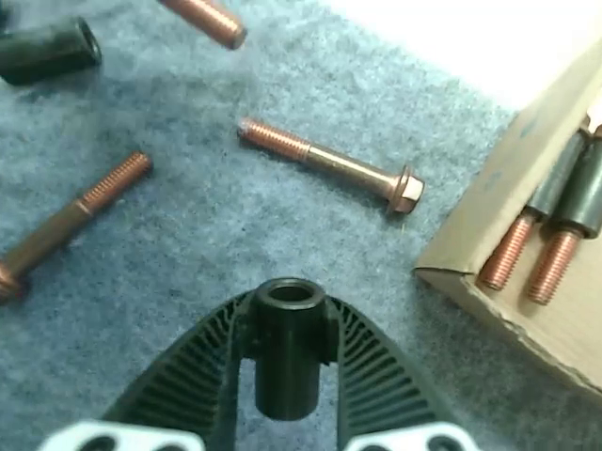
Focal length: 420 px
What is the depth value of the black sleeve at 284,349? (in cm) Around 11.5 cm
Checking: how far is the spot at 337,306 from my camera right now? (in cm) Around 12.4 cm
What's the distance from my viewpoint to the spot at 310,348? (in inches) Around 4.6 in
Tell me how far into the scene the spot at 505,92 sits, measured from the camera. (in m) Around 0.178 m
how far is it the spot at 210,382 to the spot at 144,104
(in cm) Around 12.2 cm
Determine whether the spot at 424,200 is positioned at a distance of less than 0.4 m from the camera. Yes
